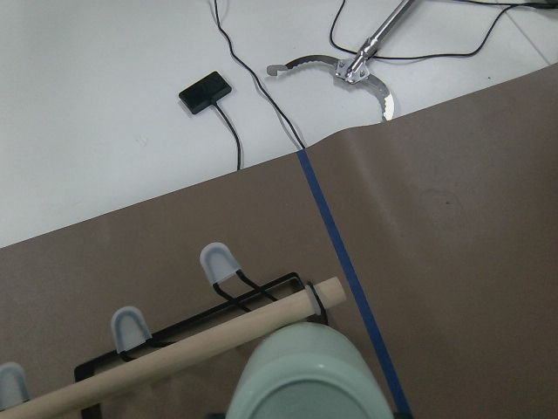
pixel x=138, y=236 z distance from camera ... 0.448 metres.
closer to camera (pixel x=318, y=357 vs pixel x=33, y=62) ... Pixel x=318, y=357.
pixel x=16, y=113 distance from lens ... 0.663 metres.
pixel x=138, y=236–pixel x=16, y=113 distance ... 0.398 metres.
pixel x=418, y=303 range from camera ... 0.384 metres.
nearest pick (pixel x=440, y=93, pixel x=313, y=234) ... Pixel x=313, y=234.
